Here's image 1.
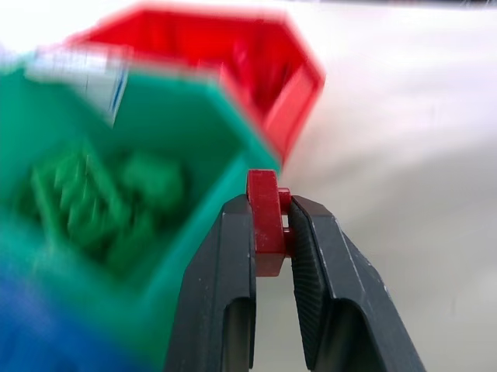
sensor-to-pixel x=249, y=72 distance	0.27 meters
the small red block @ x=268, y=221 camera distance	0.09 meters
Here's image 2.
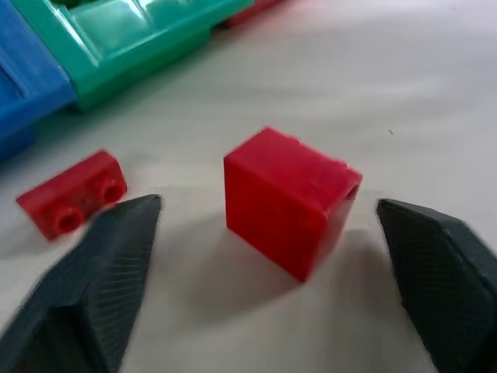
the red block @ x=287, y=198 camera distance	0.09 meters
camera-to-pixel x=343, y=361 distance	0.09 meters
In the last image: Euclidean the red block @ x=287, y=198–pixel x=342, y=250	0.04 meters
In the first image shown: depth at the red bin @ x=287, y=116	0.22 meters
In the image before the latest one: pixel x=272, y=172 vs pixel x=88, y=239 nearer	pixel x=272, y=172
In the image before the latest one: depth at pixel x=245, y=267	0.06 meters
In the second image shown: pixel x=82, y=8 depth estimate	0.14 meters
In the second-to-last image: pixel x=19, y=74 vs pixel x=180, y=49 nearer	pixel x=19, y=74
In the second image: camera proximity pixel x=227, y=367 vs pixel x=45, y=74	pixel x=227, y=367
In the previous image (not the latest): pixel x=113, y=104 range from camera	0.19 meters
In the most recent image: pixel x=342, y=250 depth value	0.11 meters
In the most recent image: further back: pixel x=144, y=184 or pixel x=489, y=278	pixel x=144, y=184
